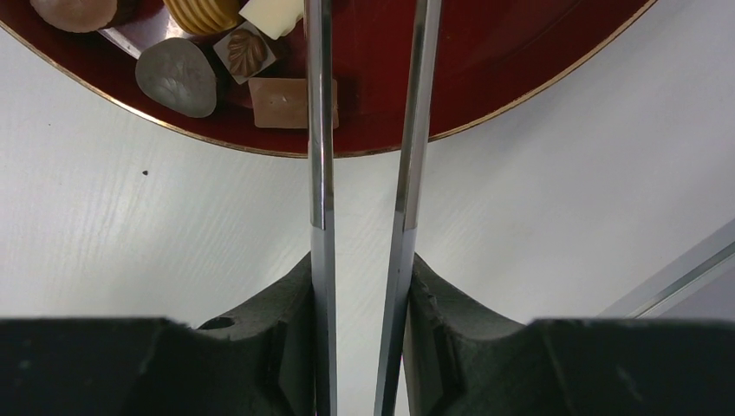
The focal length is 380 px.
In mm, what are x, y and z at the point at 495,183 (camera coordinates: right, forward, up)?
(66, 191, 13)

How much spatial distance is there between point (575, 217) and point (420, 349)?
0.501ft

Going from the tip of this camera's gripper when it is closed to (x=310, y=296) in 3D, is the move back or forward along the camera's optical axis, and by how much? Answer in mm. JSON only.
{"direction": "back", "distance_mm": 51}

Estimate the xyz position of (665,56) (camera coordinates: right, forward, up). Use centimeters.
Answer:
(12.6, 15.6, 6.4)

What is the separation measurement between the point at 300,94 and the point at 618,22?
0.386ft

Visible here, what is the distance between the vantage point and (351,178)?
7.64 inches

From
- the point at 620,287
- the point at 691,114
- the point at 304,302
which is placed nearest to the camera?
the point at 304,302

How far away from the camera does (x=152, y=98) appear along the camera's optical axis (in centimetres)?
15.6

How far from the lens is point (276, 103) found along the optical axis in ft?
0.509

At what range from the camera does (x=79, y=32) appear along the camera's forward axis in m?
0.145

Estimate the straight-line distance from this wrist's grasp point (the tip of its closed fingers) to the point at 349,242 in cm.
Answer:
6.6

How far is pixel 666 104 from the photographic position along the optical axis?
167 mm

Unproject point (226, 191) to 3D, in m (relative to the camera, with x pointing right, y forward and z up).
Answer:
(-0.075, 0.202, 0.010)

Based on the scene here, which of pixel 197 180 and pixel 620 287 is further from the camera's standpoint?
pixel 620 287

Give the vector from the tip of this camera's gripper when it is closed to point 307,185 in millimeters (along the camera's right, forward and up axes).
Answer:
(-29, 47, 30)

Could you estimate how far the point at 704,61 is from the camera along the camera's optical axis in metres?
0.157

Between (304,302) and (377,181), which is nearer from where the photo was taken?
(304,302)

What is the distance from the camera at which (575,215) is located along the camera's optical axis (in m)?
0.199

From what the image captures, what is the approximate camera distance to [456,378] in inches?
2.15

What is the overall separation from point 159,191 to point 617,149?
23.6 centimetres

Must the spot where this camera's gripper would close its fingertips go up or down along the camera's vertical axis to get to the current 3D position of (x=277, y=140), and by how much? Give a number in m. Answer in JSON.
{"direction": "up", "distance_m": 0.046}

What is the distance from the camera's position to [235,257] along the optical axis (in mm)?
225

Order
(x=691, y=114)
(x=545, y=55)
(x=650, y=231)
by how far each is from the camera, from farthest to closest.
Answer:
(x=650, y=231) > (x=691, y=114) > (x=545, y=55)

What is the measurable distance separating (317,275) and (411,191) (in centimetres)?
3.3

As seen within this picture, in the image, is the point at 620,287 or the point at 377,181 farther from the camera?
the point at 620,287

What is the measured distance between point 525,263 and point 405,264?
14.4 cm

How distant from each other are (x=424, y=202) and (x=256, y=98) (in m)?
0.098
